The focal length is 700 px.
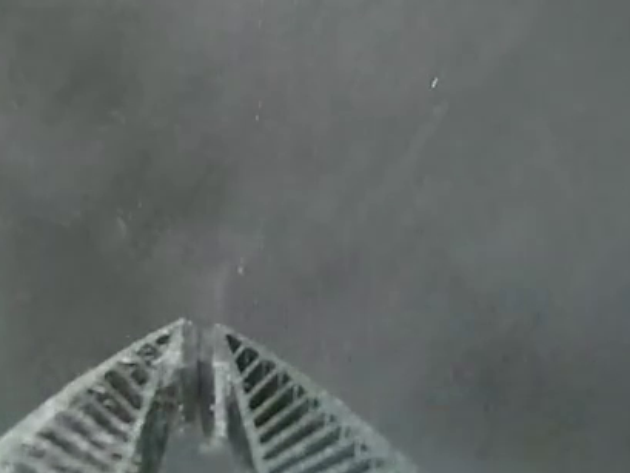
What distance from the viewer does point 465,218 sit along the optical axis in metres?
0.239

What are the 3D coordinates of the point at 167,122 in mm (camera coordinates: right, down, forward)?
(-49, -38, 229)

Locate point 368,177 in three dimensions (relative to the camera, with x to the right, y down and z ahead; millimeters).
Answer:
(18, -20, 236)

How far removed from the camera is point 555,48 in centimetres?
24.0

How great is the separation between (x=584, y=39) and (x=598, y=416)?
12.5cm

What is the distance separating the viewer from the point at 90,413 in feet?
0.319

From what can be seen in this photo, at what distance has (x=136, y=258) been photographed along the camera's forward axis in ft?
0.754

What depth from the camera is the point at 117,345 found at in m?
0.230

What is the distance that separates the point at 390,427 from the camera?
23.9 centimetres

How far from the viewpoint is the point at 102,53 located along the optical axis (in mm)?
227

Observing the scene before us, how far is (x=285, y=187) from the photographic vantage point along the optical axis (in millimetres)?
233

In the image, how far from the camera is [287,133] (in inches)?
9.17

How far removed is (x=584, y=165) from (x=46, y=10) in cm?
18.5

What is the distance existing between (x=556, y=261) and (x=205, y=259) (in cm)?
11.6

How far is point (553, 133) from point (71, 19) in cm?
16.4

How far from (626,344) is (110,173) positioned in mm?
181

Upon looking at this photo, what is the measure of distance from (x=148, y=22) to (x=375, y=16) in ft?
0.247

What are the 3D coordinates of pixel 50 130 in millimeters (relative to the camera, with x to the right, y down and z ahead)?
(-88, -36, 226)
